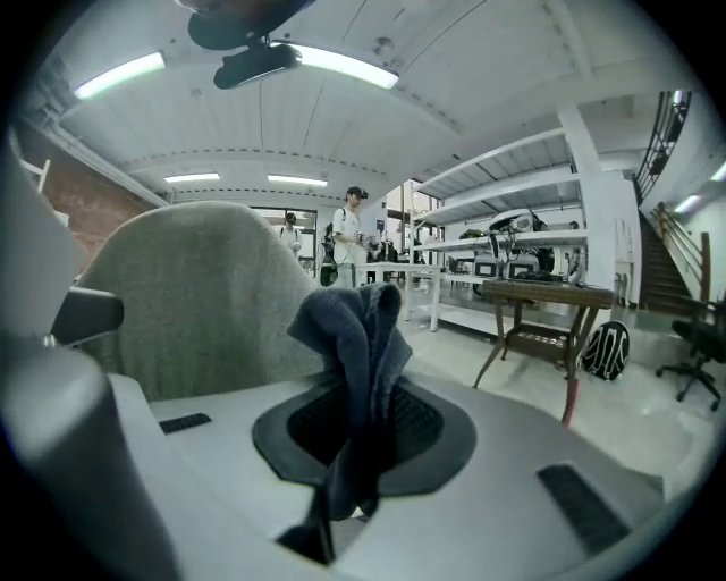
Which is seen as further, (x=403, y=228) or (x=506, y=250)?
(x=403, y=228)

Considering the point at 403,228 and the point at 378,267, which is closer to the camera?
the point at 378,267

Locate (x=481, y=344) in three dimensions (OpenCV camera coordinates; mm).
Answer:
(1122, 589, 1466)

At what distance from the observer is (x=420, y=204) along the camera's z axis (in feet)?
21.64

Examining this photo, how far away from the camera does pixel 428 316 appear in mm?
2518

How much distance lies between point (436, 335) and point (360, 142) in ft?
10.51

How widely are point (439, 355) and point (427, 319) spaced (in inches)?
40.79

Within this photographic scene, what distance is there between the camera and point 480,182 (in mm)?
1751

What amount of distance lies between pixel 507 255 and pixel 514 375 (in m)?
0.97

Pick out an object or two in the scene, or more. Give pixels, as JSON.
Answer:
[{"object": "cloth", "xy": [357, 330]}, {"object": "backpack", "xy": [607, 346]}, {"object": "wooden table", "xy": [545, 301]}]

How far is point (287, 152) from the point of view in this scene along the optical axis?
8.279 feet

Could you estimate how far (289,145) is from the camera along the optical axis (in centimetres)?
234.4

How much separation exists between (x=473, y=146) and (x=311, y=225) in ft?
14.91

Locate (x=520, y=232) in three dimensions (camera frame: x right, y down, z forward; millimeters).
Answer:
(1258, -441, 1107)

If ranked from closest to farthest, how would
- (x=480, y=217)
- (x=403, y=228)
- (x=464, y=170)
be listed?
(x=464, y=170), (x=480, y=217), (x=403, y=228)

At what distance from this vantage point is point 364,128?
2090mm

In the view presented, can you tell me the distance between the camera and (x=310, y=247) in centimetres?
507.0

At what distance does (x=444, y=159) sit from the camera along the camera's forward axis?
8.795ft
